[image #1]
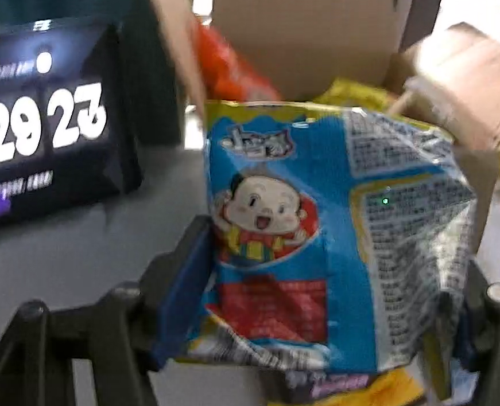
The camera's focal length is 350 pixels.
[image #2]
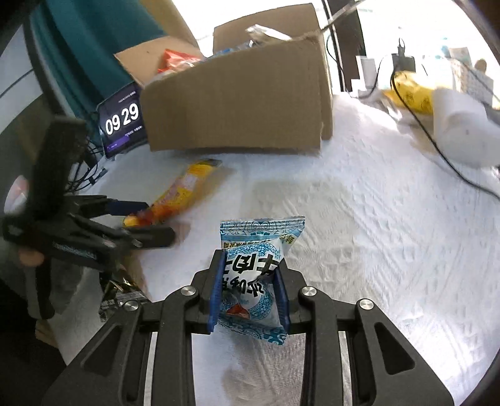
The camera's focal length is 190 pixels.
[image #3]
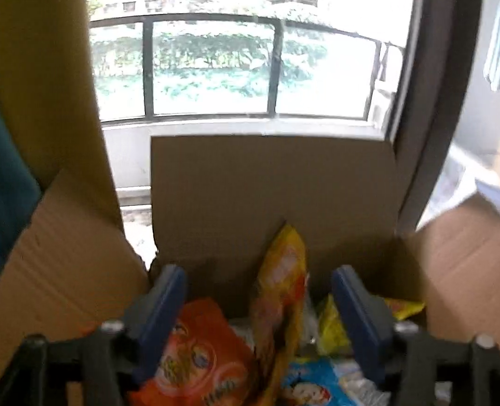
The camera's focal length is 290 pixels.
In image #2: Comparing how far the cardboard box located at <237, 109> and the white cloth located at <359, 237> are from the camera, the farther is the cardboard box.
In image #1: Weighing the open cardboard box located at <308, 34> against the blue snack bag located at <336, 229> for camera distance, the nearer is the blue snack bag.
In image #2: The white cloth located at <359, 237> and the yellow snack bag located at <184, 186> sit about 17.3 cm from each other.
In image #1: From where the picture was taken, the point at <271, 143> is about 9.6 cm away.
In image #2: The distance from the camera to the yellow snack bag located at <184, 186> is 19.9 cm.
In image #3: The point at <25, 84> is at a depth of 10.1 cm.
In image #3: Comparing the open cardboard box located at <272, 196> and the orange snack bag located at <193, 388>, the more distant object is the open cardboard box.
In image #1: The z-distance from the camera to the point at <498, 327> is 5.9 cm.
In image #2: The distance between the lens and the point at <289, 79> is 15.4 cm.
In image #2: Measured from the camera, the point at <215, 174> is 23.4 cm away.
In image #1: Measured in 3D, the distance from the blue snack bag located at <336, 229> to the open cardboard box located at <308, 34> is 39.1 cm.
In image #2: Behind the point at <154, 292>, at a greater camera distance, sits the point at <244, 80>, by 2.4 cm.
